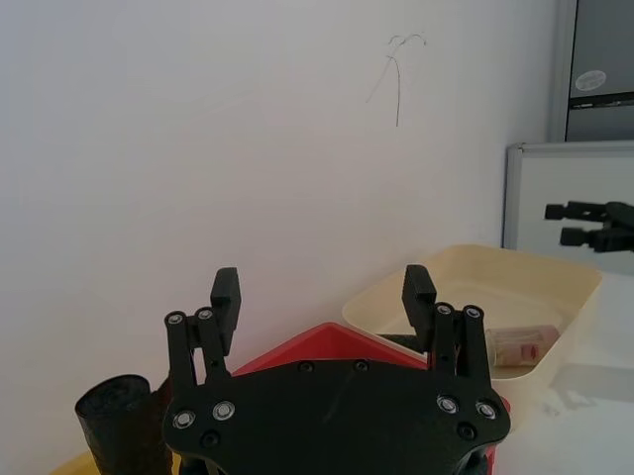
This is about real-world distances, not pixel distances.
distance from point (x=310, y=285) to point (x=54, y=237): 33.2 centimetres
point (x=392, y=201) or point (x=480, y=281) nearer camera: Point (x=392, y=201)
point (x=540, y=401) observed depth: 49.3 centimetres
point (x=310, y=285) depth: 57.5 centimetres
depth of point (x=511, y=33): 87.2 centimetres
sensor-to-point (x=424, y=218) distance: 75.2 centimetres
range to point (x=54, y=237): 33.4 centimetres
